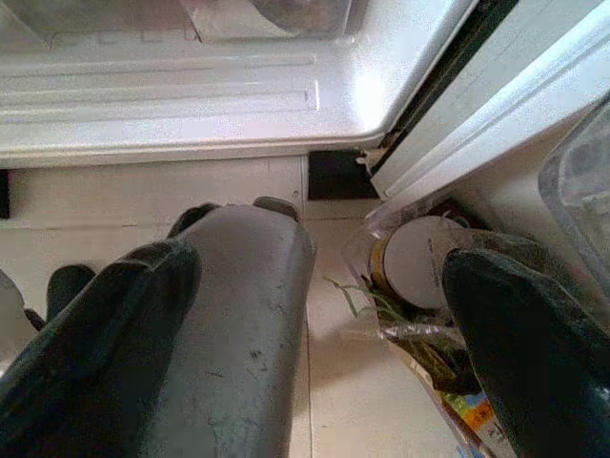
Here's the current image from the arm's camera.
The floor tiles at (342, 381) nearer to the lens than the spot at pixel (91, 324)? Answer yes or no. no
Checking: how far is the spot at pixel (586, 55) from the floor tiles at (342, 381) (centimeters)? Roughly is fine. The distance is about 53 cm.
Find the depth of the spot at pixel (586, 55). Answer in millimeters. 112 mm or so.
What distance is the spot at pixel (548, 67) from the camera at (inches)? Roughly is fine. Close to 5 in.
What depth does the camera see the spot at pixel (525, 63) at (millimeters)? About 139 mm from the camera.
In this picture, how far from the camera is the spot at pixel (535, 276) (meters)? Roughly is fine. Somewhere near 0.08 m.
